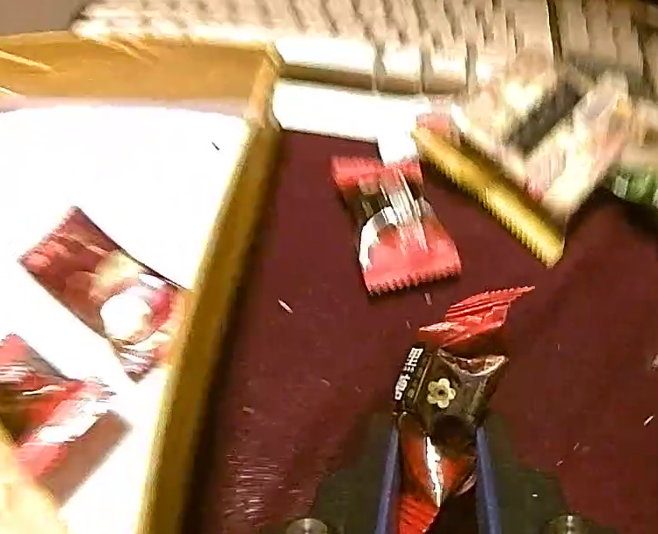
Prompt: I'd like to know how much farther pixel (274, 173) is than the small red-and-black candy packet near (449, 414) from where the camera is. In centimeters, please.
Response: 12.4 cm

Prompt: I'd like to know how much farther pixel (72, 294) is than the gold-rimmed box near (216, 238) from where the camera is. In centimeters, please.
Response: 3.0 cm

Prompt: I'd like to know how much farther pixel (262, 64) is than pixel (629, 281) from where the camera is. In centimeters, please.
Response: 3.2 cm

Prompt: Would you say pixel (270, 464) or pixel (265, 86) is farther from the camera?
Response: pixel (265, 86)

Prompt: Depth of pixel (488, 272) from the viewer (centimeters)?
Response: 20.3 cm

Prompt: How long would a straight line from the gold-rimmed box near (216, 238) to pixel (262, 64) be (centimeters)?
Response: 11.6 cm

